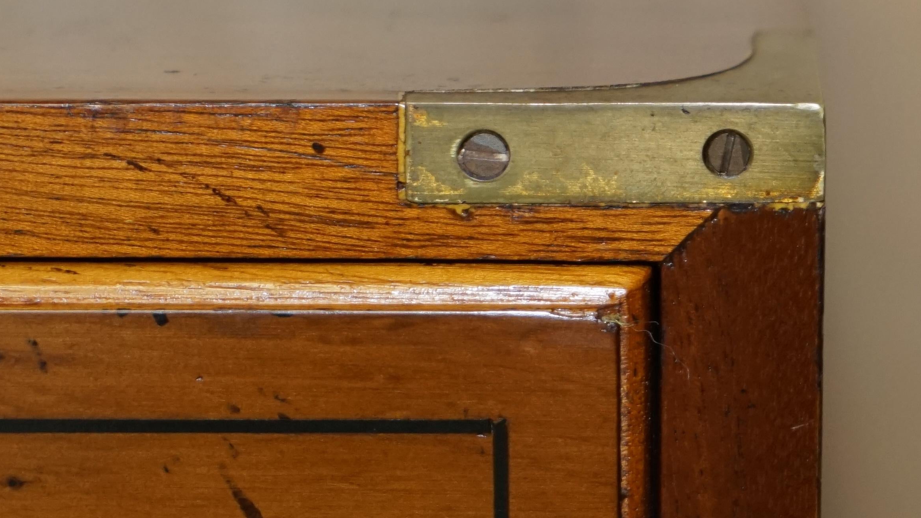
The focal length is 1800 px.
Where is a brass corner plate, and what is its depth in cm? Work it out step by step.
Location: (630, 138)
Edge pixels: (401, 156), (823, 123)
Size in the image = √((823 - 401)² + (156 - 123)²) = 423 px
True size ≈ 5.5 cm
Depth = focal length × true size / size in the image = 1800 × 5.5 / 423 = 23.4 cm
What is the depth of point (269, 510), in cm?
23.7
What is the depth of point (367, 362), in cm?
23.5
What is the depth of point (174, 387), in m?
0.236
